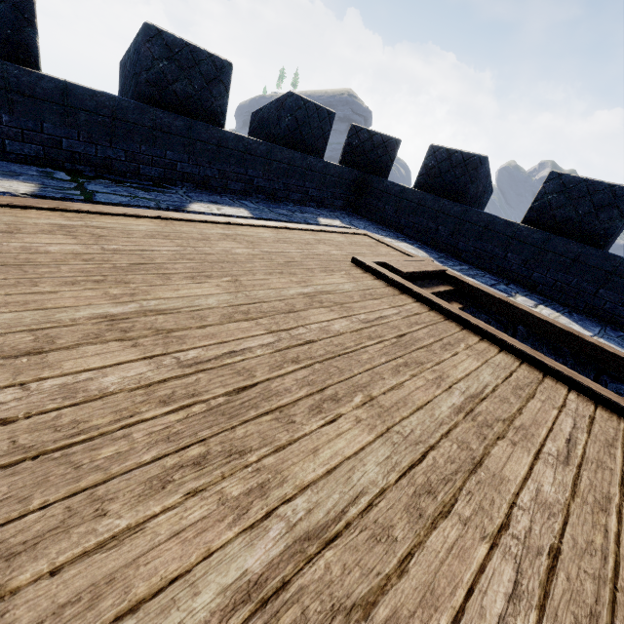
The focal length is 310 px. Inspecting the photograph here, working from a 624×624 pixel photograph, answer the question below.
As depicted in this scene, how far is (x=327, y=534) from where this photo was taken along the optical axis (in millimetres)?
1059

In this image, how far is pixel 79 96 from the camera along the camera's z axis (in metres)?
3.96

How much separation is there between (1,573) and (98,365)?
81cm

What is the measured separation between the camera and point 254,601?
0.85 meters

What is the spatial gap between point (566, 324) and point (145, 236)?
5460 mm

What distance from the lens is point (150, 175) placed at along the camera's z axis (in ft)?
16.2

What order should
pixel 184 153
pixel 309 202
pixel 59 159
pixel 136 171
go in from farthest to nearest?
pixel 309 202, pixel 184 153, pixel 136 171, pixel 59 159

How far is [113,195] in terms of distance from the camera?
3.74 meters

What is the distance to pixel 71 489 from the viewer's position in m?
0.97

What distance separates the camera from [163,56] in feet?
14.8

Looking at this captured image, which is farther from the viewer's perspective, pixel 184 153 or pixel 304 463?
pixel 184 153

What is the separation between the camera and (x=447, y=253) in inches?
267

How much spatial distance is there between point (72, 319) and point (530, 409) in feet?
9.43

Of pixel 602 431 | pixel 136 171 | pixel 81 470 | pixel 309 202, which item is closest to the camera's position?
pixel 81 470

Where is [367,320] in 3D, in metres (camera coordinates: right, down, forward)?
(0.47, 0.07, 2.66)

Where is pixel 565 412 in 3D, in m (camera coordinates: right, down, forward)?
(1.80, 0.72, 2.22)

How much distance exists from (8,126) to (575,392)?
6546 mm

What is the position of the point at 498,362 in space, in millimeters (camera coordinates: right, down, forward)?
(1593, 428, 2662)

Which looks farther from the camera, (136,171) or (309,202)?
(309,202)

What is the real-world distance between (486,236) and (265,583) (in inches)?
267

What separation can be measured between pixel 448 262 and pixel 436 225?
131cm

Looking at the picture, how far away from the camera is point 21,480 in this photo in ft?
3.11

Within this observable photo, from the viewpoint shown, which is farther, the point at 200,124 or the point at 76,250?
the point at 200,124
